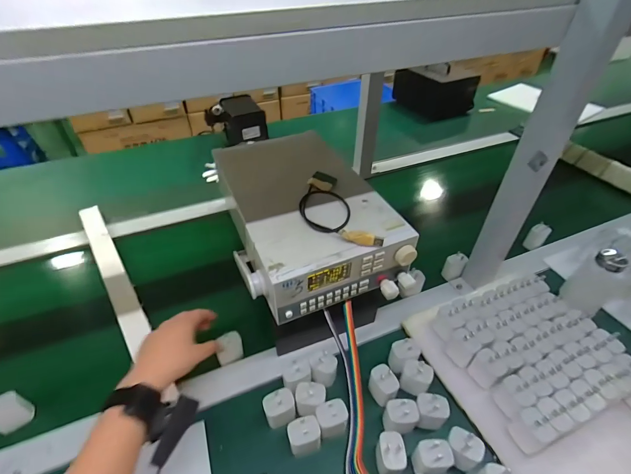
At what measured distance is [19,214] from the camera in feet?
3.120

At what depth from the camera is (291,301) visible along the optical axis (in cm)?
43.6

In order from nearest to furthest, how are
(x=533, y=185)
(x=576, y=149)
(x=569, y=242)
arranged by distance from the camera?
(x=533, y=185), (x=569, y=242), (x=576, y=149)

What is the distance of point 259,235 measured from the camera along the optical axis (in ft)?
1.483

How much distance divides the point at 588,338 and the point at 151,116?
2303mm

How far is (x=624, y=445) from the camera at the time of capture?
439 mm

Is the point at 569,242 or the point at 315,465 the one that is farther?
the point at 569,242

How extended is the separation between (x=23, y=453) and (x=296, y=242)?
1.473 feet

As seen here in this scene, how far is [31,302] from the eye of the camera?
2.558 ft

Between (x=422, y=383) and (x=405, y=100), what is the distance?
1079 millimetres

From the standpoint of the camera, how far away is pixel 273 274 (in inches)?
16.02

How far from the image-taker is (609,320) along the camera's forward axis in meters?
0.599

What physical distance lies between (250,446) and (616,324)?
65.3cm

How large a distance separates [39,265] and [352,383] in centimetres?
78.2

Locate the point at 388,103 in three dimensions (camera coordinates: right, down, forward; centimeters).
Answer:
(28.7, -52.2, 130.0)

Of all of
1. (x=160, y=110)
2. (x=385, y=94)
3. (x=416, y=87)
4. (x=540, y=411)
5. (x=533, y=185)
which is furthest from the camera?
(x=160, y=110)

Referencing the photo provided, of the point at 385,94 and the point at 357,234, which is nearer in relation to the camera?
the point at 357,234

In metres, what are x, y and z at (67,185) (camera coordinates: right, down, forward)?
(-0.769, -0.158, 1.031)

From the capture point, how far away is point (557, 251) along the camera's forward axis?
0.738 meters

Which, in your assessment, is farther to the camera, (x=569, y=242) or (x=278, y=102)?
(x=278, y=102)

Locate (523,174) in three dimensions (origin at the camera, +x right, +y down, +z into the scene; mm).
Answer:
(291, -87, 465)

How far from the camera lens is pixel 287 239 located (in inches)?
17.51

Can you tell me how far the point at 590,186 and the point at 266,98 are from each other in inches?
72.46
